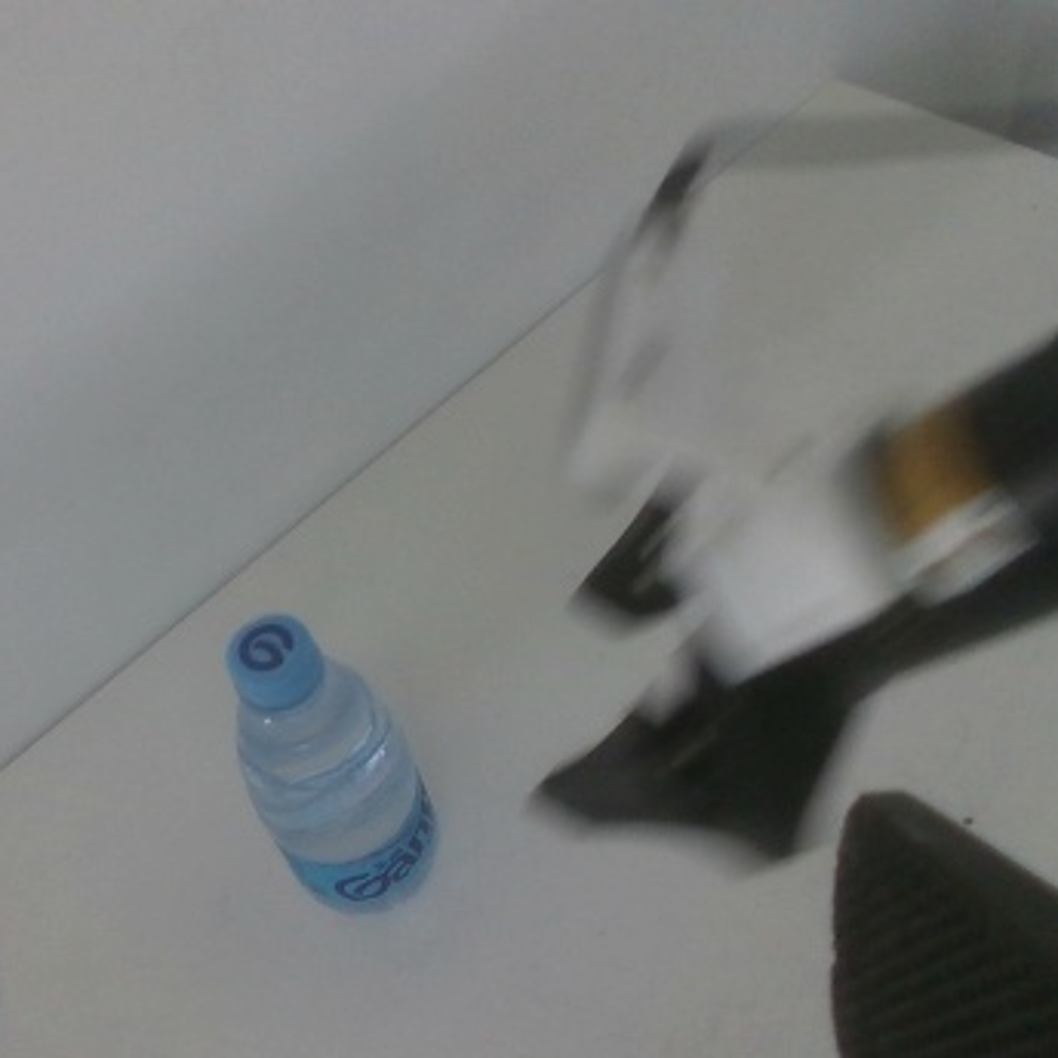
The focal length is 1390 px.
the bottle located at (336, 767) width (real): 0.062 m
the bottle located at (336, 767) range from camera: 0.516 m
